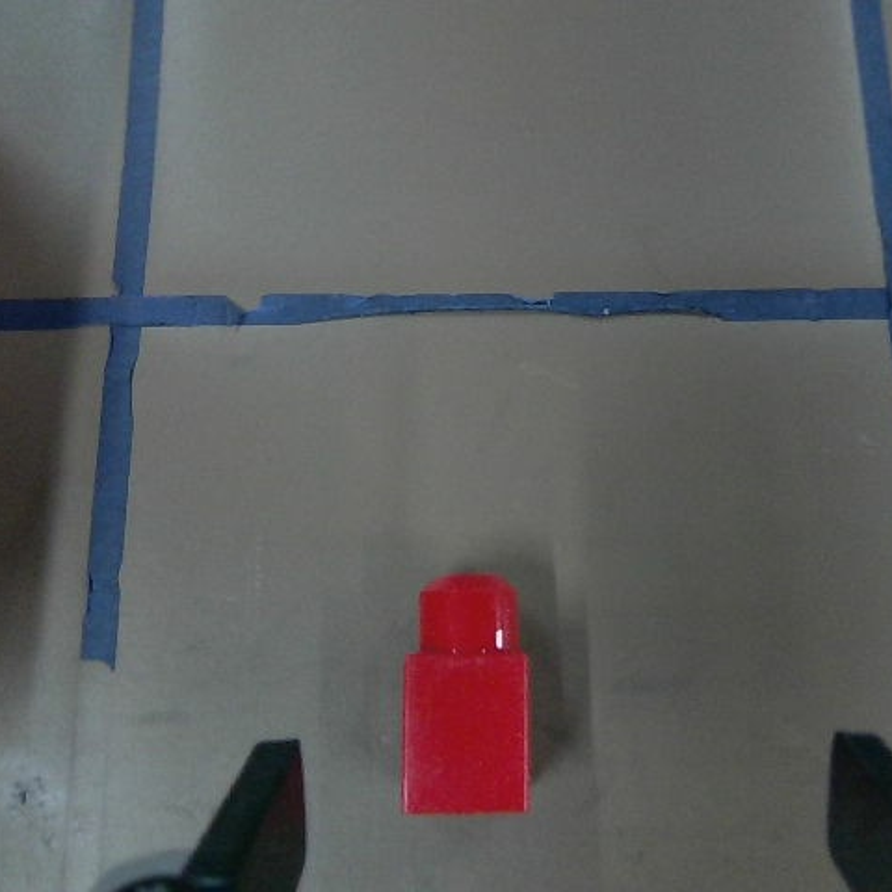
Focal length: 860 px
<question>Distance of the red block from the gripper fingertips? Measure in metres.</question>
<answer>0.055</answer>
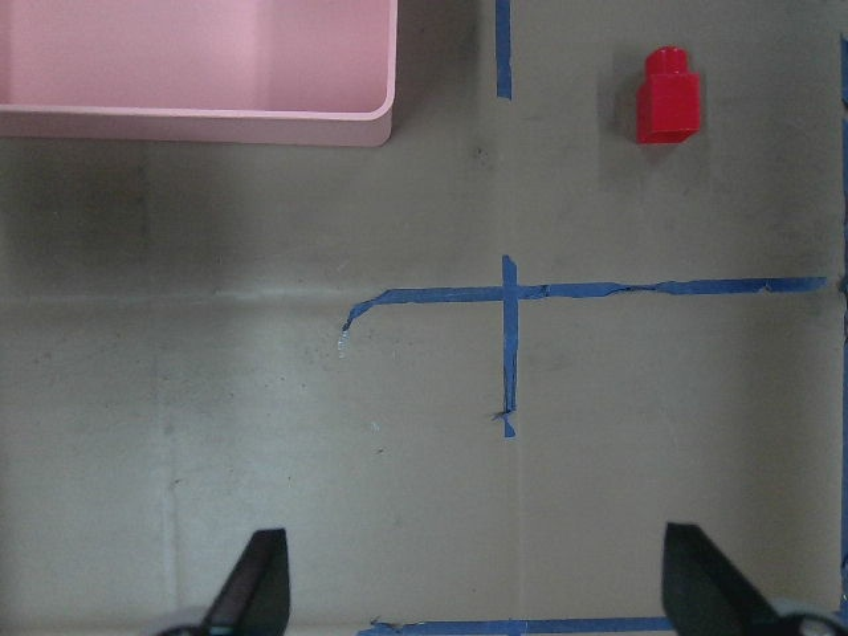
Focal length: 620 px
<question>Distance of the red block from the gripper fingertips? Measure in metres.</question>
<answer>0.337</answer>
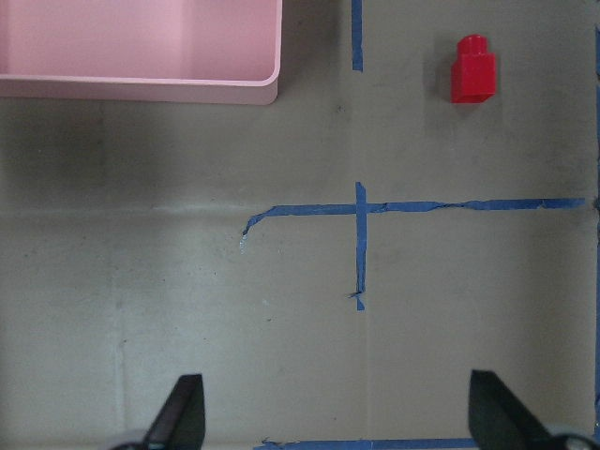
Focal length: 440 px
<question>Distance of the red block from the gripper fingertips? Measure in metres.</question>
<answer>0.336</answer>
